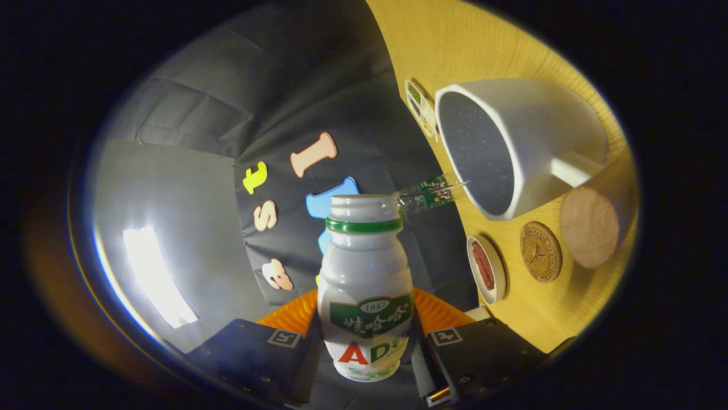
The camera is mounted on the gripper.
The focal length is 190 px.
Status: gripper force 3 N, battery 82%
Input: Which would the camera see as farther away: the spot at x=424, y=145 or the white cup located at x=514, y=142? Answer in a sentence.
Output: The spot at x=424, y=145 lies farther out.
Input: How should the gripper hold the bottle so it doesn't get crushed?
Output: Gently, around its sides
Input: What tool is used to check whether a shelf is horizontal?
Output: A spirit level
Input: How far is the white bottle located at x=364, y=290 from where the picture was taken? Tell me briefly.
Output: Depth: 83 mm.
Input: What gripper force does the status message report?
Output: The reported gripper force is 3 N.
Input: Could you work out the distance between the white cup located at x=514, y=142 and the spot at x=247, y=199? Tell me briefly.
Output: About 1376 mm.
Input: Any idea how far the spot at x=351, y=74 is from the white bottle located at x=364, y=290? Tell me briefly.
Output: Just about 1076 mm.
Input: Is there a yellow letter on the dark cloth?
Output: Yes, a yellow t
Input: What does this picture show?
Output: A wide-angle view of a gripper with orange fingers at a white bottle, with colourful letters on a dark cloth and a white mug on a wooden surface.
